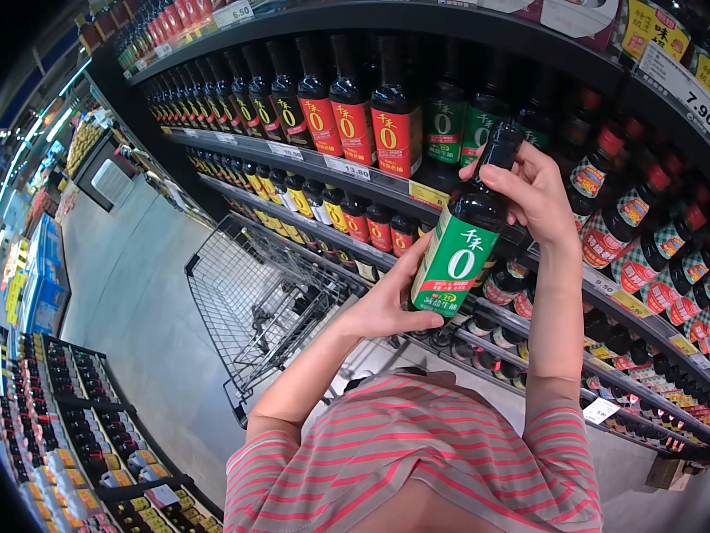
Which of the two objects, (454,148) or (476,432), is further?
(454,148)

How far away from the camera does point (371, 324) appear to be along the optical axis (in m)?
0.312

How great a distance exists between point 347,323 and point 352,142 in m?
0.266

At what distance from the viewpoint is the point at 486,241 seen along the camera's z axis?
0.812 ft

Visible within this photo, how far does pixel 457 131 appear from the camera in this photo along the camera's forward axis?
1.114ft

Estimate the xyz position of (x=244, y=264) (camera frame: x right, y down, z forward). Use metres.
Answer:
(-0.521, -0.012, 1.217)

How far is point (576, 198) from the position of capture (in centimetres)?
25.5

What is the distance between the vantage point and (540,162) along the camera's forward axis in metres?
0.203

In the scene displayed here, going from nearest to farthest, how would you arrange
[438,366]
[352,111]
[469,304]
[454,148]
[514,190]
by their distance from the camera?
[514,190]
[352,111]
[454,148]
[469,304]
[438,366]

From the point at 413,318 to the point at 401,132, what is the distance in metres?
0.237

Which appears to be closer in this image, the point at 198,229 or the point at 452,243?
the point at 452,243

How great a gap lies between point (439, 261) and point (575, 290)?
0.557ft

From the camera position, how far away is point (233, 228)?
113.8cm

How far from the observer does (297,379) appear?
0.333 m

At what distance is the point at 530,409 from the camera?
271 mm

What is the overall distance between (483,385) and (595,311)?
0.985 metres

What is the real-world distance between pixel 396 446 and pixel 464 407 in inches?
4.30

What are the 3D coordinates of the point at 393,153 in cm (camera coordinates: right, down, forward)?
(5.2, -16.2, 36.4)

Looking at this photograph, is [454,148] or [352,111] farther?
[454,148]

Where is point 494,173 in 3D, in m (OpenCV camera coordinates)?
(0.122, -0.085, 0.211)

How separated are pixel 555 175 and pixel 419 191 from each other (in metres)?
0.212

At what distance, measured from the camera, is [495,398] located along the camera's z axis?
101.4 centimetres

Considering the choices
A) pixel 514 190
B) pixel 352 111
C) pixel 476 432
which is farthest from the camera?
pixel 352 111
